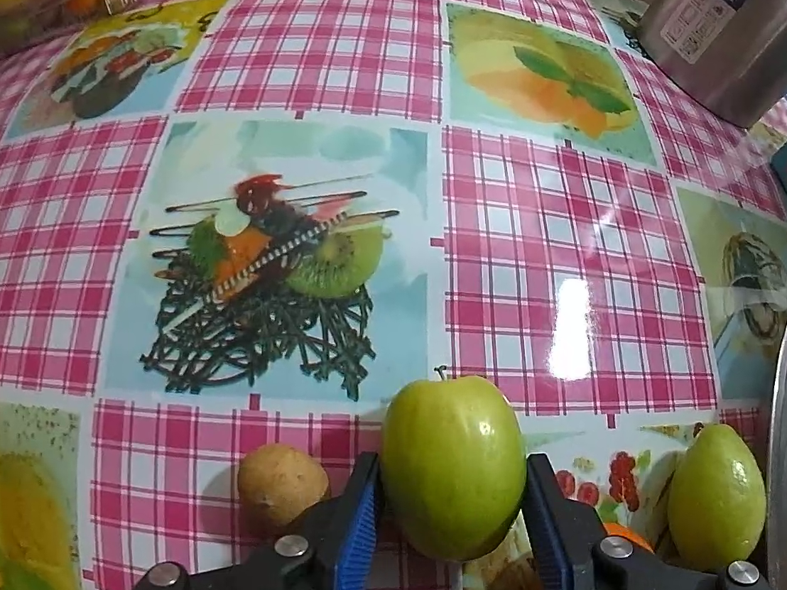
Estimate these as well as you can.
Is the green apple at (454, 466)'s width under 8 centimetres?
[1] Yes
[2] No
[1] Yes
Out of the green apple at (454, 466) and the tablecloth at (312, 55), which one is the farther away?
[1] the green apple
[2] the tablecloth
[2] the tablecloth
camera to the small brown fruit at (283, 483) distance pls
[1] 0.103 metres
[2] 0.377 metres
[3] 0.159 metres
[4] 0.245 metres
[1] 0.103 metres
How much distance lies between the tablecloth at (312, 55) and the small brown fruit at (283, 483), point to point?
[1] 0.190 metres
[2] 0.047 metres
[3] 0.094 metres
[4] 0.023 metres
[1] 0.190 metres
